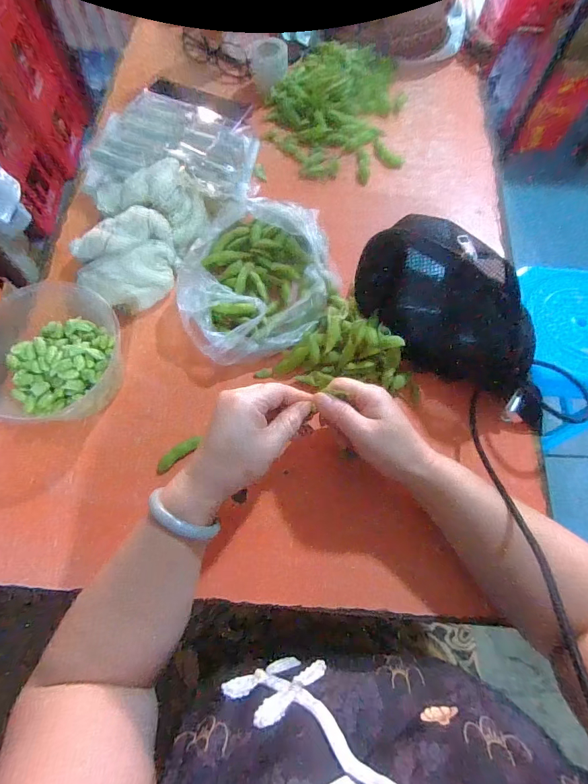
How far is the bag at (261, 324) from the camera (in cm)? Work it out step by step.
Opposite edges: (257, 198), (257, 360)
Physical span ~ 18.6 cm
Span in the image = 360 - 198 = 162 px
Focal length ~ 380 px
Depth = focal length * physical span / span in the image = 380 * 18.6 / 162 = 43.6 cm
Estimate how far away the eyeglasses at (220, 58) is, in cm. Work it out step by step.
Opposite edges: (182, 33), (250, 70)
Physical span ~ 12.3 cm
Span in the image = sqrt((250 - 182)**2 + (70 - 33)**2) = 77 px
Depth = focal length * physical span / span in the image = 380 * 12.3 / 77 = 60.7 cm
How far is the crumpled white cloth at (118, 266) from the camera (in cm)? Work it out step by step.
Opposite edges: (133, 206), (133, 314)
Physical span ~ 12.5 cm
Span in the image = 314 - 206 = 108 px
Depth = focal length * physical span / span in the image = 380 * 12.5 / 108 = 44.0 cm
